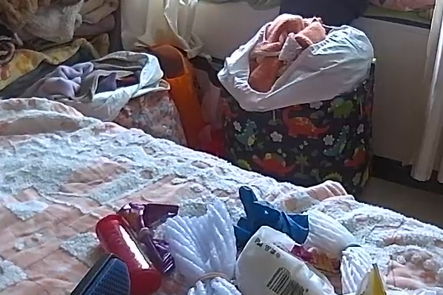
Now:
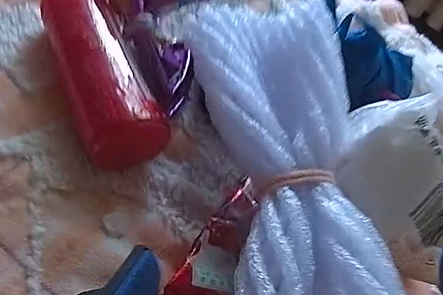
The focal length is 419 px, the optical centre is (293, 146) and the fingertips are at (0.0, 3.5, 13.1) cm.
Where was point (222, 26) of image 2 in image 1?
[177, 225]
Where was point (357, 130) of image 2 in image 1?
[240, 255]
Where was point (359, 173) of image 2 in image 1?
[239, 273]
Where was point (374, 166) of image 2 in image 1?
[244, 267]
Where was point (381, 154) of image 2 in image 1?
[245, 261]
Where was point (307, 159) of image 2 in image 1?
[210, 269]
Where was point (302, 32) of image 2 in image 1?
[211, 219]
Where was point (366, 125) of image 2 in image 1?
[243, 251]
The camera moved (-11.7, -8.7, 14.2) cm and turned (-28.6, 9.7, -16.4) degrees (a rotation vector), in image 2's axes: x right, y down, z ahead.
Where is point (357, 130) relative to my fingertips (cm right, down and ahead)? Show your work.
In image 1: (240, 255)
Lens distortion: small
With the camera's turn undone = (240, 255) rotated by (28.6, -9.7, 16.4) degrees = (165, 12)
Disparity in x = 165 - 357 = -192 px
Pixels from centre = 165 - 293 = -128 px
Depth = (focal length × move right - pixels from centre × move ahead) / disparity = (419 × (-11.7) - (-128) × 14.2) / (-192) = (-4902.3 - (-1817.6)) / (-192) = -3084.7 / (-192) = 16.1 cm
Right of the camera = (x - centre x) × depth / focal length = (357 - 293) × 16.1 / 419 = 2.5 cm
Down from the camera = (y - centre y) × depth / focal length = (130 - 146) × 16.1 / 419 = -0.6 cm
From the fingertips = (right, down, depth) - fingertips = (2.5, -0.6, 16.1) - (0.0, 3.5, 13.1) = (2.5, -4.1, 3.0) cm
Between the fingers? no
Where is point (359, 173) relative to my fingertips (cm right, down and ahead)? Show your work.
In image 1: (239, 273)
Lens distortion: small
With the camera's turn undone = (239, 273) rotated by (28.6, -9.7, 16.4) degrees = (161, 30)
Disparity in x = 161 - 359 = -198 px
Pixels from centre = 161 - 293 = -132 px
Depth = (focal length × move right - pixels from centre × move ahead) / disparity = (419 × (-11.7) - (-132) × 14.2) / (-198) = (-4902.3 - (-1874.4)) / (-198) = -3027.9 / (-198) = 15.3 cm
Right of the camera = (x - centre x) × depth / focal length = (359 - 293) × 15.3 / 419 = 2.4 cm
Down from the camera = (y - centre y) × depth / focal length = (173 - 146) × 15.3 / 419 = 1.0 cm
From the fingertips = (right, down, depth) - fingertips = (2.4, 1.0, 15.3) - (0.0, 3.5, 13.1) = (2.4, -2.5, 2.2) cm
Between the fingers? no
